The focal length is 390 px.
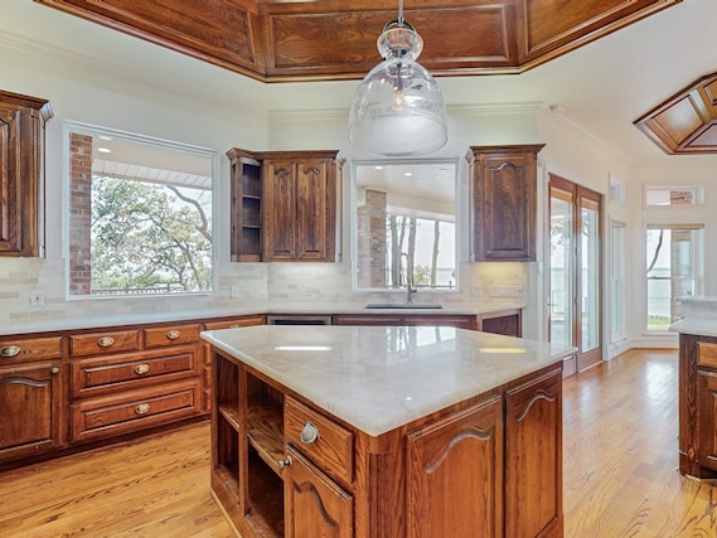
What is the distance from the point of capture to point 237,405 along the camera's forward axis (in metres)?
1.99

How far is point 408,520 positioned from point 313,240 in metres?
3.01

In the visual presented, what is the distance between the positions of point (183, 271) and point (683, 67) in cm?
471

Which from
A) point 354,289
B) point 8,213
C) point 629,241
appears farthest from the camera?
point 629,241

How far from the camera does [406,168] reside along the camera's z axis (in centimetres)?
411

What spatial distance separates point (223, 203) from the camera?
3.91 metres

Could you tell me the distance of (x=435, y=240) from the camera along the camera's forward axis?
407cm

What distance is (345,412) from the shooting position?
3.25 feet

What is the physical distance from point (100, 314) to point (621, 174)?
6.72 m

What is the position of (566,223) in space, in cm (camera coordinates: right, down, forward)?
(245, -53, 455)

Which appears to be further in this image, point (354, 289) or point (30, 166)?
point (354, 289)

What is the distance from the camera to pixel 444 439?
112cm

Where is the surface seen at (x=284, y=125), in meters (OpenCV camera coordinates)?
(-0.80, -1.55, 4.18)

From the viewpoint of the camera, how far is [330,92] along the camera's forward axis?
3.65m

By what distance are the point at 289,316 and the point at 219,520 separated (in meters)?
1.84

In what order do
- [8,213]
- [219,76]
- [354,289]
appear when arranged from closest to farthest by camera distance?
1. [8,213]
2. [219,76]
3. [354,289]

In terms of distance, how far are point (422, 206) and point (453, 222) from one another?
0.36 m

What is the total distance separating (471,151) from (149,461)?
12.1 feet

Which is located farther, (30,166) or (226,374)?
(30,166)

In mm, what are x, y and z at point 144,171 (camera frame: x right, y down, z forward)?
(-1932, -876, 3498)

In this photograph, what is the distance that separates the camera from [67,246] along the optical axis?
3.09m

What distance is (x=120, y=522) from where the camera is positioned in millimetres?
1971
